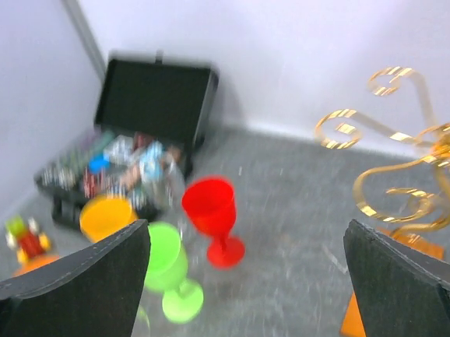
1. State the lateral offset of the green cup with respect to the gripper tips. Give it in cm. Answer in a sentence.
In the left-right direction, the green cup is displaced from the claw by 11.5 cm to the left.
2. What's the distance from my viewpoint to the green cup? Give it in cm. Answer in a sentence.
Measured from the camera, the green cup is 47.9 cm away.
